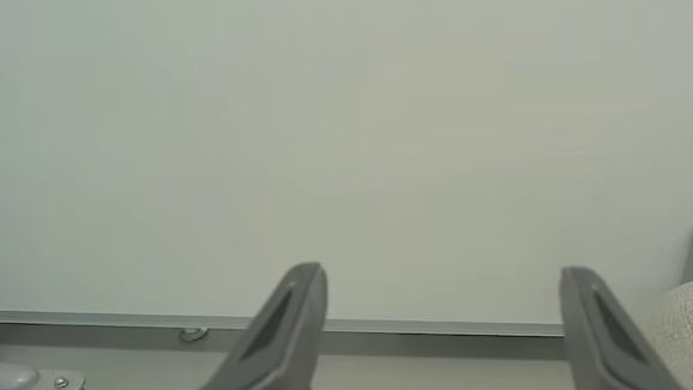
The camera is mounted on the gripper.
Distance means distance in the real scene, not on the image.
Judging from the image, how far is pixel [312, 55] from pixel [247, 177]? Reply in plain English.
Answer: A string stretched from pixel [312, 55] to pixel [247, 177] would measure 161mm.
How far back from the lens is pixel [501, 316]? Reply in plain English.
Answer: By my estimate, pixel [501, 316] is 711mm from the camera.
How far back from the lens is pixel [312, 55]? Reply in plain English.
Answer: The scene depth at pixel [312, 55] is 607mm.
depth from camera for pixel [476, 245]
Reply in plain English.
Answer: The distance from the camera to pixel [476, 245] is 673mm.
